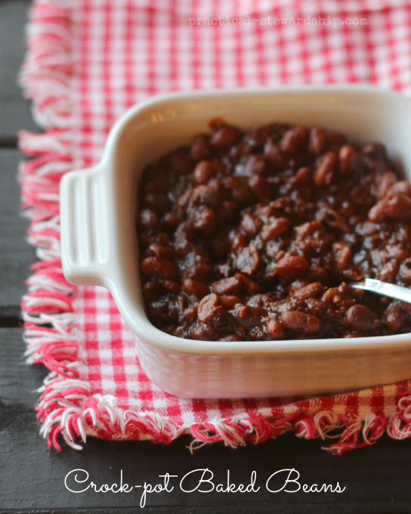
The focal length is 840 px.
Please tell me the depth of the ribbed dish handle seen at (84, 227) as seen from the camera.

295 mm

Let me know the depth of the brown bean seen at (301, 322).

280 mm

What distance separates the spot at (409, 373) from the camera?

296 mm

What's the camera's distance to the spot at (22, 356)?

321 mm

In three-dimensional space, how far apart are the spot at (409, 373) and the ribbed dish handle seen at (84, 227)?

126 mm

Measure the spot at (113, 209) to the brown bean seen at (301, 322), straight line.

78 mm

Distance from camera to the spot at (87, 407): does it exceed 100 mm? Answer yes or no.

Yes

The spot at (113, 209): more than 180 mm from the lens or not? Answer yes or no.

Yes

